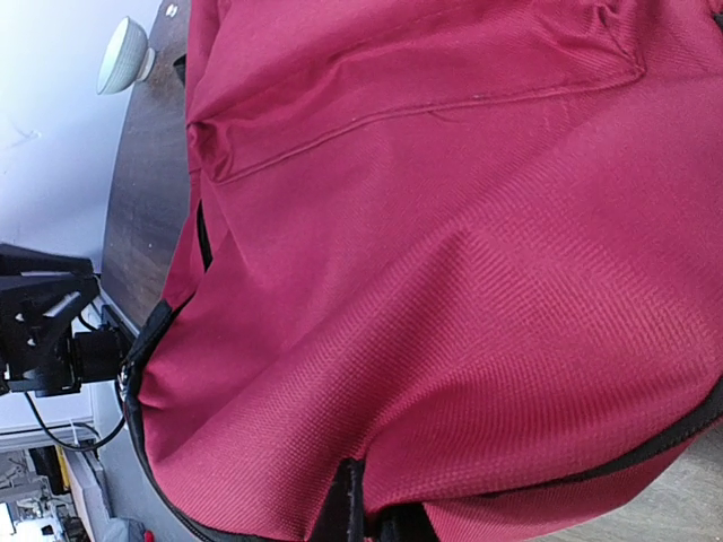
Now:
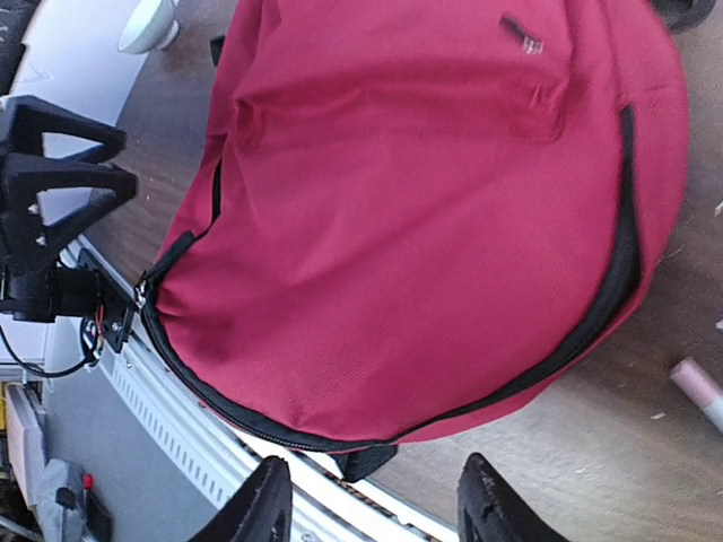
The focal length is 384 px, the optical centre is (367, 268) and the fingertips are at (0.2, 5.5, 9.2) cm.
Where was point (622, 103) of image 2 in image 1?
[716, 3]
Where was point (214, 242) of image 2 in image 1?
[201, 304]
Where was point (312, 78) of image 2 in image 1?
[268, 71]
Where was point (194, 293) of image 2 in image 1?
[179, 375]
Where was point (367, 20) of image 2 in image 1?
out of view
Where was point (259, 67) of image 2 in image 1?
[210, 75]
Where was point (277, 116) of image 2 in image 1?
[244, 131]
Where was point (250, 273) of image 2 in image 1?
[240, 340]
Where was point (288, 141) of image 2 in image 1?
[263, 160]
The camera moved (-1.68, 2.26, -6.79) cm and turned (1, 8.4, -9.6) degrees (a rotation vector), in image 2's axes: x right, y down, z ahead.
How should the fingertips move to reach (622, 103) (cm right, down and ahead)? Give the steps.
Match in image 1: (716, 3)
Lens distortion: too large to triangulate
Depth by eye: about 15.2 cm
Right of the camera: about 13.0 cm
Down from the camera: about -8.4 cm
From the fingertips = (right, down, depth) - fingertips = (13.0, -8.4, 15.2) - (0.2, 5.5, 9.2) = (12.8, -13.9, 6.0) cm
Between the fingers? no
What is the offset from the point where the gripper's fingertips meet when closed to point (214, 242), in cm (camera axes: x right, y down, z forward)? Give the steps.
Match in image 1: (201, 304)
Lens distortion: small
With the camera's turn undone = (201, 304) rotated by (-1, -8.4, 9.6) degrees = (124, 278)
Parallax in x = 124 - 214 = -90 px
Pixels from centre = 124 - 367 = -243 px
Depth = (focal length * move right - pixels from centre * move ahead) / parallax = (384 * (-1.68) - (-243) * (-6.79)) / (-90) = (-645.12 - 1649.97) / (-90) = -2295.09 / (-90) = 25.5 cm
Right of the camera: about -10.8 cm
Down from the camera: about -1.8 cm
From the fingertips = (right, down, depth) - fingertips = (-10.8, -1.8, 25.5) - (0.2, 5.5, 9.2) = (-11.0, -7.3, 16.3) cm
Between the fingers? no
